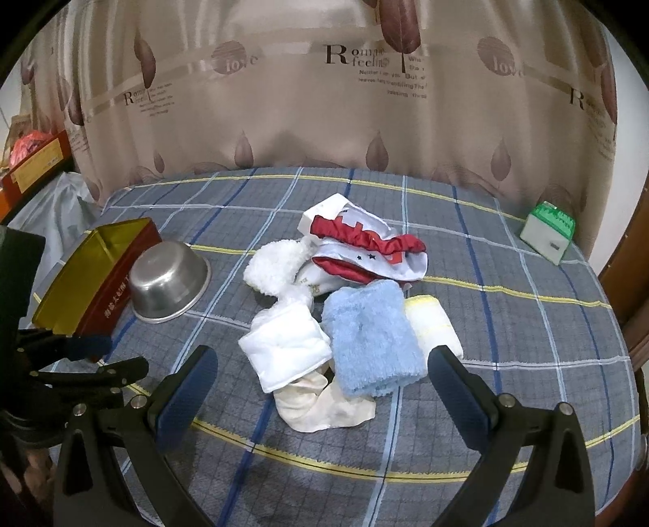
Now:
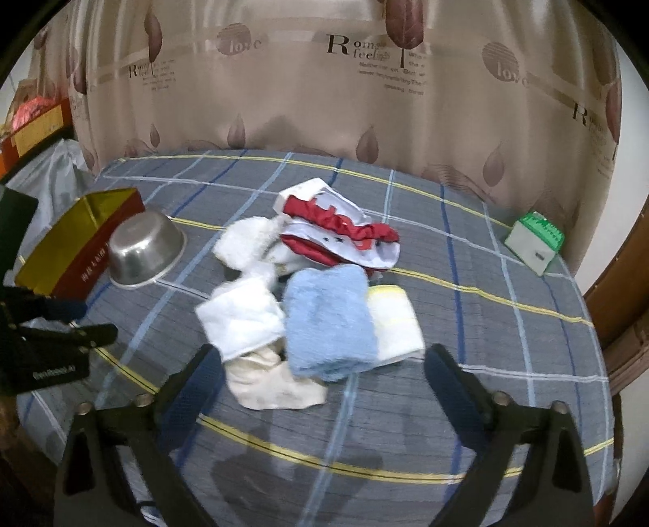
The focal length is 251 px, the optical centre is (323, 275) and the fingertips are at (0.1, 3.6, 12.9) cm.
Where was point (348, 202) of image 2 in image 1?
[371, 216]
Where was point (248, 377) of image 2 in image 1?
[297, 402]
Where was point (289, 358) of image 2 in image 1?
[340, 380]
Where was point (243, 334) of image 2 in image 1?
[292, 362]
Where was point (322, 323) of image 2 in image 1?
[368, 342]
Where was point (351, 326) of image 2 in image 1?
[398, 343]
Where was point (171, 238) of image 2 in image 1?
[194, 267]
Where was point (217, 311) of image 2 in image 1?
[261, 341]
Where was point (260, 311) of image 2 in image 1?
[305, 337]
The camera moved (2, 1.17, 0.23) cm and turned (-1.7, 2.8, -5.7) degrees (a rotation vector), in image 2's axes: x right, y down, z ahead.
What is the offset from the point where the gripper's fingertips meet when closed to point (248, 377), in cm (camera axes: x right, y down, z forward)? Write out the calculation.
Same point in image 1: (297, 402)
Lens distortion: too large to triangulate
Depth ≈ 17.0 cm
Right of the camera ≈ -5.6 cm
Down from the camera ≈ 7.6 cm
From the fingertips = (right, down, depth) − fingertips = (-5.6, 7.6, 17.0) − (0.1, 3.6, 12.9) = (-5.7, 4.0, 4.1) cm
Between the fingers? no
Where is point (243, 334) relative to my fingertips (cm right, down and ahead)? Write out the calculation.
Same point in image 1: (292, 362)
Lens distortion: small
Without the rotation = (292, 362) rotated by (1.7, -2.8, 5.7) degrees = (272, 350)
Parallax in x = 272 − 243 = 29 px
Pixels from centre = 272 − 323 = -51 px
Depth = (focal length × move right − pixels from centre × move ahead) / parallax = (251 × 2 − (-51) × 0.23) / 29 = (502 − (-11.73)) / 29 = 513.73 / 29 = 17.7 cm
Right of the camera ≈ -6.0 cm
Down from the camera ≈ 4.4 cm
From the fingertips = (right, down, depth) − fingertips = (-6.0, 4.4, 17.7) − (0.1, 3.6, 12.9) = (-6.1, 0.8, 4.8) cm
Between the fingers? no
